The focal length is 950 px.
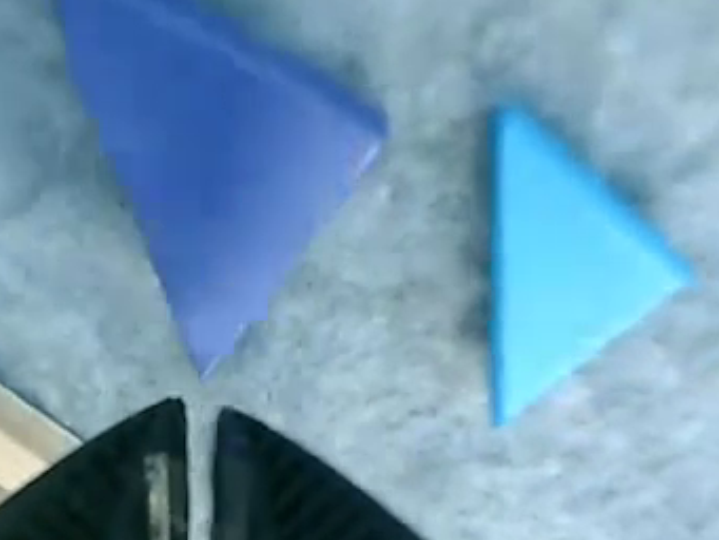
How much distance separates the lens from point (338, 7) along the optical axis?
0.383ft

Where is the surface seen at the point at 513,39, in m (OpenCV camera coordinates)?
(0.019, -0.029, 0.120)

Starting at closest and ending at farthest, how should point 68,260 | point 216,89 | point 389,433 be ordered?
point 216,89 → point 68,260 → point 389,433

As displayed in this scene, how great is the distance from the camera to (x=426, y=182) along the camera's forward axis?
0.429ft

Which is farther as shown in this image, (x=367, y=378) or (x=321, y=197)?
(x=367, y=378)

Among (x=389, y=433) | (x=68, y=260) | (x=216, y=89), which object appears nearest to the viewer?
(x=216, y=89)

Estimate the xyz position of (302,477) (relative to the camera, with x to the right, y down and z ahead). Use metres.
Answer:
(-0.007, 0.024, 0.111)

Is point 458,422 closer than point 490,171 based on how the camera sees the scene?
No

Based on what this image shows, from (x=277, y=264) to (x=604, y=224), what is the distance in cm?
4.2

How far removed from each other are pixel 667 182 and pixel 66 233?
0.083 metres

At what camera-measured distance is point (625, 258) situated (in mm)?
128

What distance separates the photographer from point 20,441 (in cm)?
14.6

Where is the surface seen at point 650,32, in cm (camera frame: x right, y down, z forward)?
(3.5, -2.9, 12.1)

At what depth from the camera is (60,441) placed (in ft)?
0.490

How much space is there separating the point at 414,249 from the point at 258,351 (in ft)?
0.096

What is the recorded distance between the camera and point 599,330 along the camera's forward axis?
5.29 inches

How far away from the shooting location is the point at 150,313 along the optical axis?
14.1cm

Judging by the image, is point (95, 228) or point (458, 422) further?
point (458, 422)

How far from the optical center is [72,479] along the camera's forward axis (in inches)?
4.04

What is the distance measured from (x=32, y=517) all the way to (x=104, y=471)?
1.0 centimetres

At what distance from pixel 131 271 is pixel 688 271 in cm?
7.6

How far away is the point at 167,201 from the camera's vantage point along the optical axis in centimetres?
12.2

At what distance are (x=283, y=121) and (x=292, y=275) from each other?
29 mm
